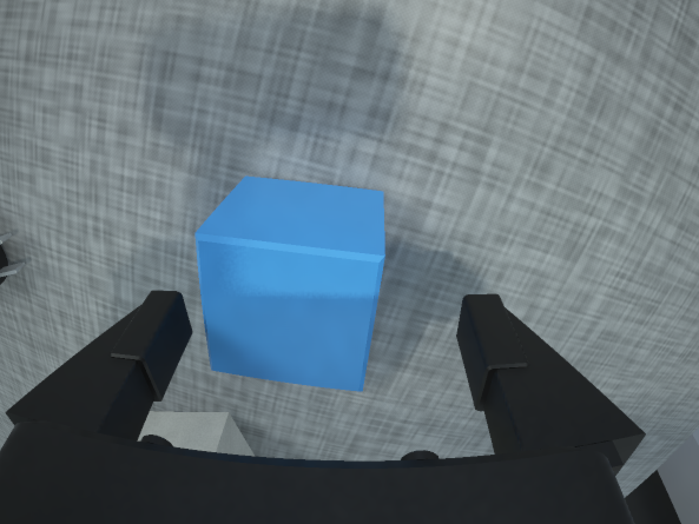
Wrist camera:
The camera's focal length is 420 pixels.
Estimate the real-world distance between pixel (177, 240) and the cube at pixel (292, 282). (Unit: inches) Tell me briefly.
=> They're about 2.4 inches apart.
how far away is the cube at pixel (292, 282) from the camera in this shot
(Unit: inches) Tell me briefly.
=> Approximately 3.3 inches.
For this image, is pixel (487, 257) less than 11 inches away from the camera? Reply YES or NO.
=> YES
